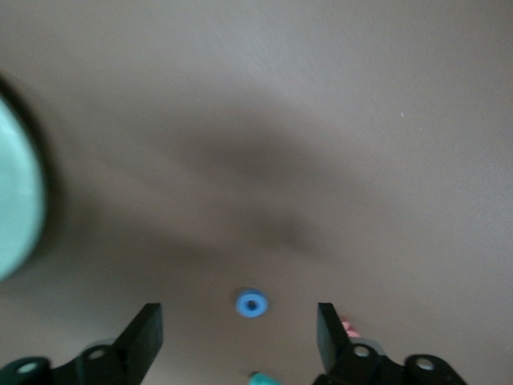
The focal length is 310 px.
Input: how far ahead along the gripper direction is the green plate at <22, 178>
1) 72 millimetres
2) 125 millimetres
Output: 1) 72 millimetres
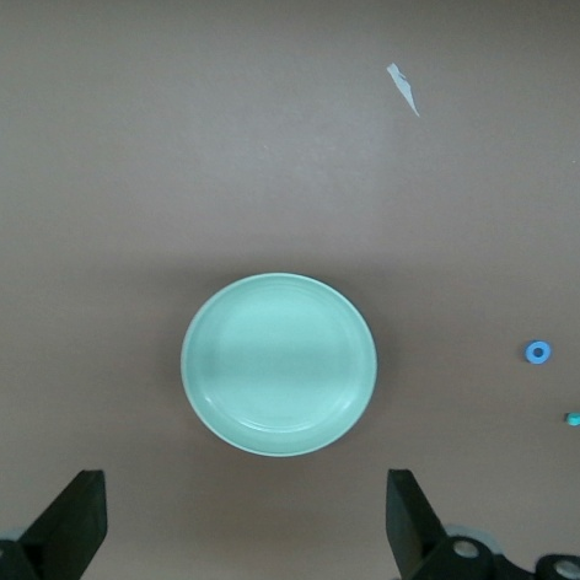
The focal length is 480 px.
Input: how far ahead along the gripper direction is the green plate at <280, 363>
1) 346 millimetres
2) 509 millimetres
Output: 1) 346 millimetres
